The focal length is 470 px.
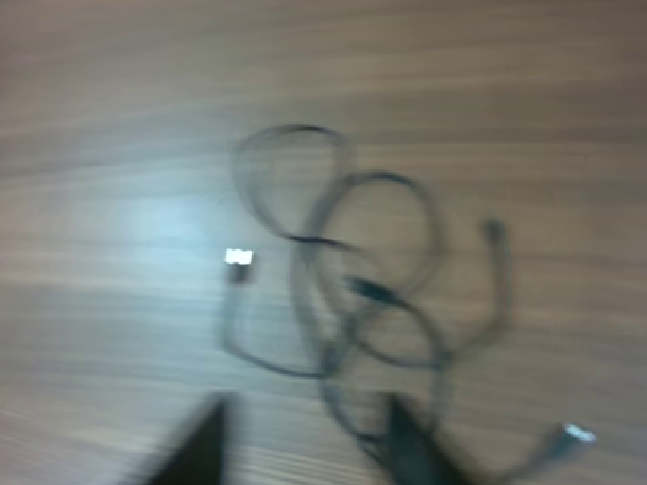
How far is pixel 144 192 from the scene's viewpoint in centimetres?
49.2

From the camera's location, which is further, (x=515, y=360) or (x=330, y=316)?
(x=330, y=316)

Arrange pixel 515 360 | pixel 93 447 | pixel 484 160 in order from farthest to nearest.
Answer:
pixel 93 447 → pixel 484 160 → pixel 515 360

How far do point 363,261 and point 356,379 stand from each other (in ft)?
0.33

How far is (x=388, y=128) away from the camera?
43.7 centimetres

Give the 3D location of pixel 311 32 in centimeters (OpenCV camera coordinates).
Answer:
(-1.3, -21.3, 47.8)

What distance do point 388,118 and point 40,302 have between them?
0.41 m

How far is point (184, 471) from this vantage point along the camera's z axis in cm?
6.3

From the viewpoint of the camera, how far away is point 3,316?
507 mm

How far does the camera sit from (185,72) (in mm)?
509

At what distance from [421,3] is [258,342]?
14.02 inches

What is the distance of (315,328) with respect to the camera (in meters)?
0.42

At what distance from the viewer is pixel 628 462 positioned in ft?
1.11

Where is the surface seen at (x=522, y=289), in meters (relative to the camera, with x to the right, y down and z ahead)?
(0.159, 0.037, 0.380)

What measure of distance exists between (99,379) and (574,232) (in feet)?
1.49

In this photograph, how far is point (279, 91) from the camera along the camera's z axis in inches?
18.67

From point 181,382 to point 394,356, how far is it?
0.20 metres

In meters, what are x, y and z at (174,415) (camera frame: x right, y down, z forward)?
(-0.138, 0.161, 0.434)

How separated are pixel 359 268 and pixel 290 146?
13.8 centimetres

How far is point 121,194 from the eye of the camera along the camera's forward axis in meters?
0.50

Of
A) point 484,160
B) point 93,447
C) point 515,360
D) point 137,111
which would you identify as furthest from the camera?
point 137,111

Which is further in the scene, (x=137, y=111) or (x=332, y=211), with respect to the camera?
(x=137, y=111)

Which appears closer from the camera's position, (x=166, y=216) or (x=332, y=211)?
(x=332, y=211)
